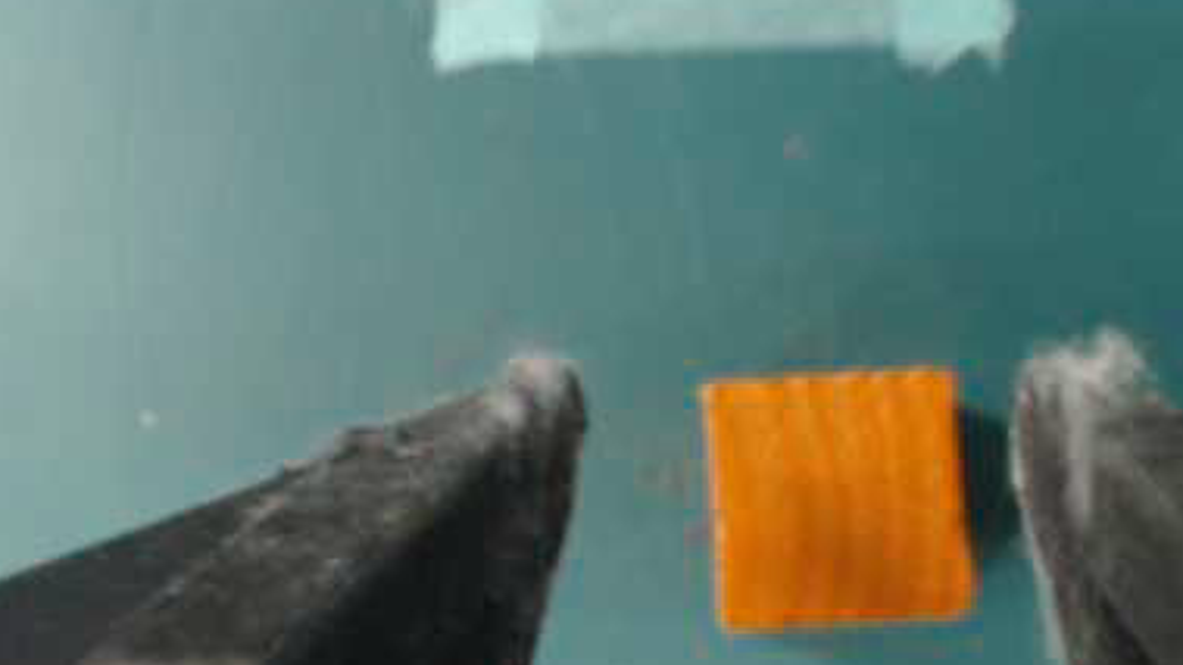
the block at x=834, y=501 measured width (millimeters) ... 24
